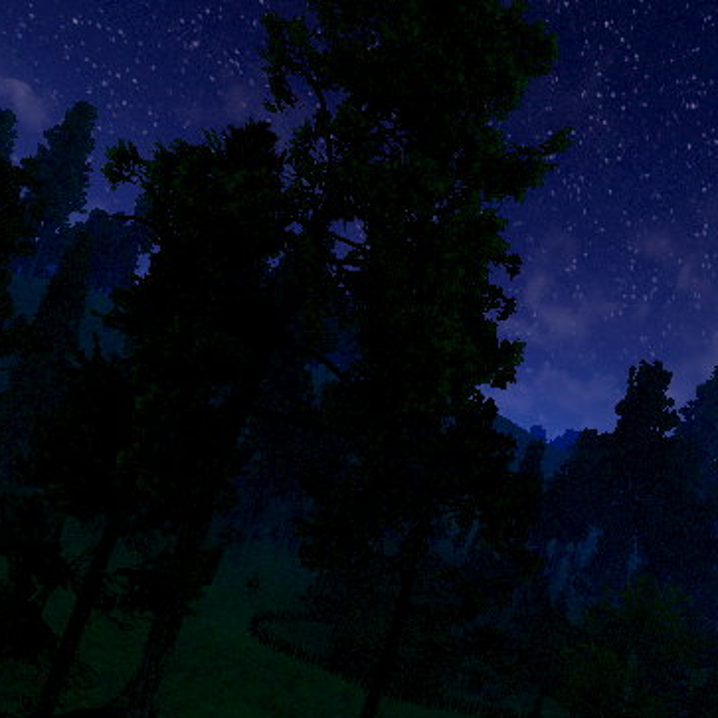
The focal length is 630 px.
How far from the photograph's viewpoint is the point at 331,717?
5172 cm

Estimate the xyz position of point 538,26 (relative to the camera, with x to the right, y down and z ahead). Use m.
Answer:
(6.54, -11.89, 21.85)

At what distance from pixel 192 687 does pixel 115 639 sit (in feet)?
33.9

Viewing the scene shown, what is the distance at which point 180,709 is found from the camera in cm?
4749

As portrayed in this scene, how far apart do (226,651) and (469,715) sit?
24.1 metres

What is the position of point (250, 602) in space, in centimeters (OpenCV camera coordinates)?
(-1314, 3047, 8159)

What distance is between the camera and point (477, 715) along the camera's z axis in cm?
6247

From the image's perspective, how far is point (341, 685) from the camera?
57.4 m

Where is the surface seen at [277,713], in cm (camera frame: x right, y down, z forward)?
(-600, 2749, 5082)

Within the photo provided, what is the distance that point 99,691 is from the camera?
1875 inches

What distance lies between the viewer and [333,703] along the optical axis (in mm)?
53854

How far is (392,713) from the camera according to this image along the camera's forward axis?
2211 inches

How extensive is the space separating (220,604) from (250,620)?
531 cm

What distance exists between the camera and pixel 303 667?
58.5m

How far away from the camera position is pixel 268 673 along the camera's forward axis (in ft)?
184
